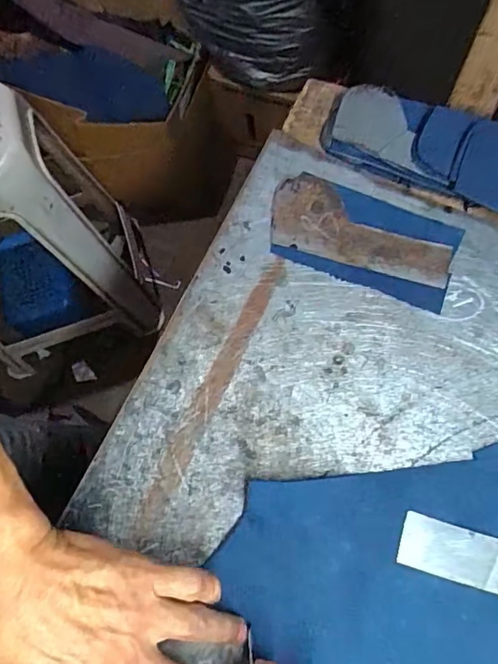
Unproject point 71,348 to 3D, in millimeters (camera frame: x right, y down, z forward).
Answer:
(-459, 44, 1325)

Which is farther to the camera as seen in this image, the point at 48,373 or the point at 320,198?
the point at 48,373

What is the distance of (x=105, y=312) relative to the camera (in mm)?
1178

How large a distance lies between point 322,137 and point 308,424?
0.812ft

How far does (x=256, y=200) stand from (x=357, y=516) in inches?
9.89

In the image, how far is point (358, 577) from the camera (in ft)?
1.07

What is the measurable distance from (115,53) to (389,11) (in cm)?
69.1

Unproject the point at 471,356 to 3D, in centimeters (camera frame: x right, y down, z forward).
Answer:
(16.3, 1.8, 37.4)

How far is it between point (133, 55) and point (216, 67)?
266 millimetres

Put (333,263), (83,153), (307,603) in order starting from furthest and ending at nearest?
(83,153), (333,263), (307,603)

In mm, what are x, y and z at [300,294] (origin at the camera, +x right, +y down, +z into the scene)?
(39, -29, 392)

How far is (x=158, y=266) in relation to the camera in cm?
150.8

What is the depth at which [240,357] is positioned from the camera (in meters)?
0.38

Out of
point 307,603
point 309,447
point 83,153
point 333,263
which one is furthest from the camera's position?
point 83,153

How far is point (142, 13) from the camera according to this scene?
4.332 feet

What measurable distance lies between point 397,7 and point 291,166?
894 millimetres

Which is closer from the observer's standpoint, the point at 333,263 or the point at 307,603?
the point at 307,603

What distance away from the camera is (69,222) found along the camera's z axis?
3.104 feet

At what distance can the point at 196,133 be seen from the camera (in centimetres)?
140.8

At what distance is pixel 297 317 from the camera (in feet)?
1.27

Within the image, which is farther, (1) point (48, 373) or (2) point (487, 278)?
(1) point (48, 373)

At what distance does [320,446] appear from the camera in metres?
0.36

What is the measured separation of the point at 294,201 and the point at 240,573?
273mm
